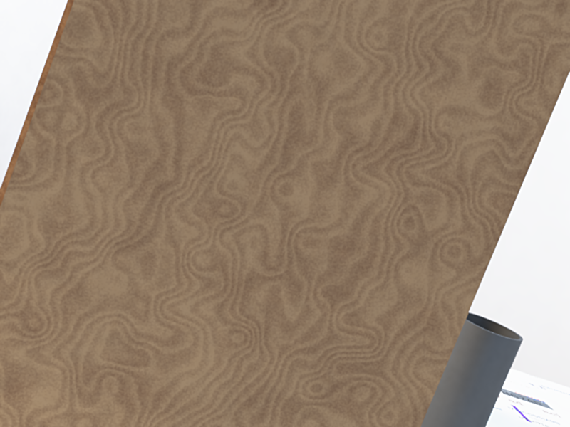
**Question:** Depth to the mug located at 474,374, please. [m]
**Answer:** About 1.206 metres.

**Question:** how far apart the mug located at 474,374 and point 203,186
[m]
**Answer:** About 0.572 metres.

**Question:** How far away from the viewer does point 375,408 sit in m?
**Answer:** About 0.739 metres.

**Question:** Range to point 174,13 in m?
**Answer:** About 0.682 metres.

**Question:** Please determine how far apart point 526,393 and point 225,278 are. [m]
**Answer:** About 0.923 metres.

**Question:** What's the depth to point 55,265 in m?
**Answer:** About 0.702 metres.

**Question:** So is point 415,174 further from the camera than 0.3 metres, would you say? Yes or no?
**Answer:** Yes.

